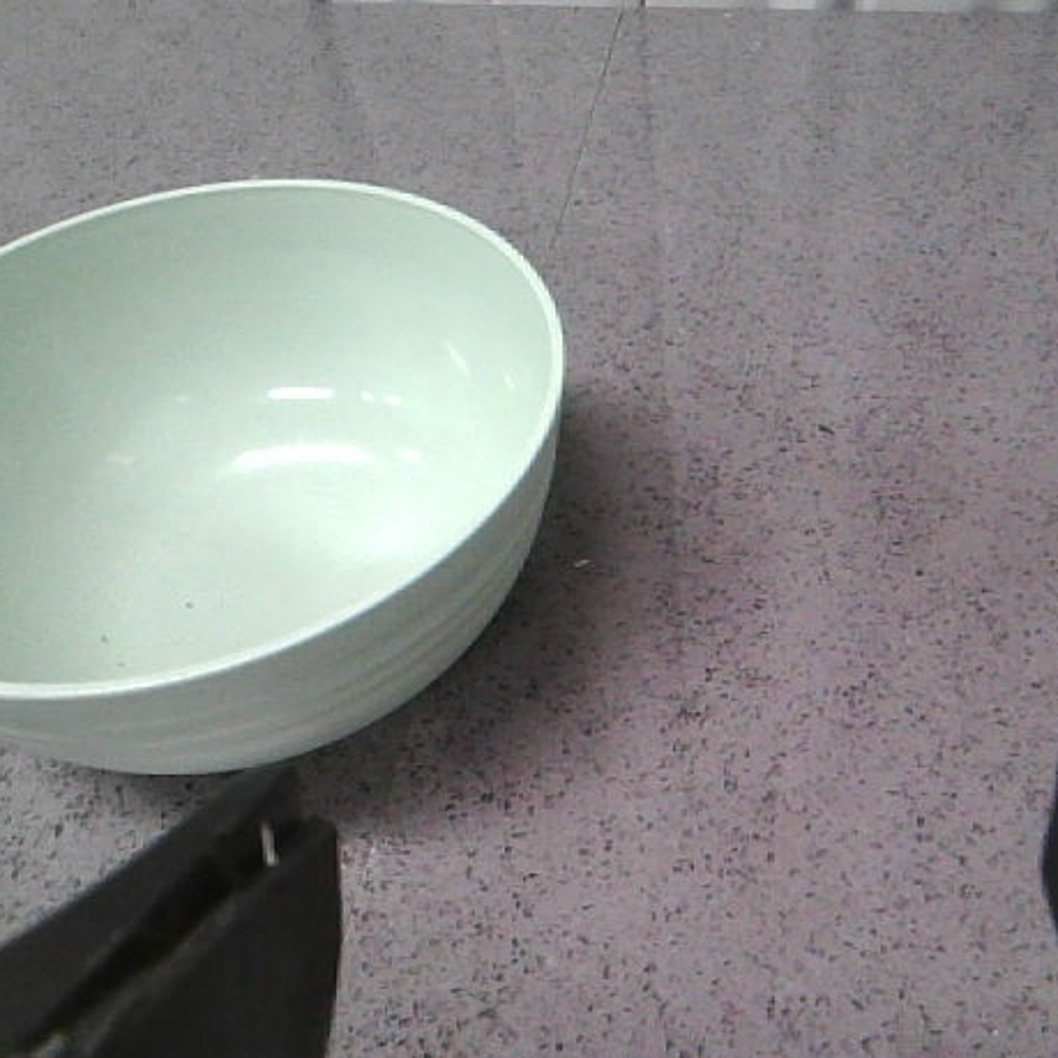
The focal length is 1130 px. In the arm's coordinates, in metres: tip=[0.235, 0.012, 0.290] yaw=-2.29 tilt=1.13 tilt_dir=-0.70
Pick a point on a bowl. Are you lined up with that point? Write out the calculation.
Bowl: at (250, 413)
Going straight down, the gripper lands: below the image
Gap right in the image: about -0.152 m
Gap up in the image: about 0.243 m
Image right, in the arm's axes = (cos(yaw), sin(yaw)) = (cos(-2.29), sin(-2.29)) = (-0.659, -0.752)
Image up, in the arm's axes = (-sin(yaw), cos(yaw)) = (0.752, -0.659)
Move = gap right * image right + gap up * image up = -0.152 * (-0.659, -0.752) + 0.243 * (0.752, -0.659) = (0.283, -0.046) m
New position = tip + move = (0.235, 0.012) + (0.283, -0.046) = (0.518, -0.034) m
Length of the move = sqrt(0.283^2 + (-0.046)^2) = 0.287 m
Lined up (within 0.02 m)? 0.287 >= 0.02, so no
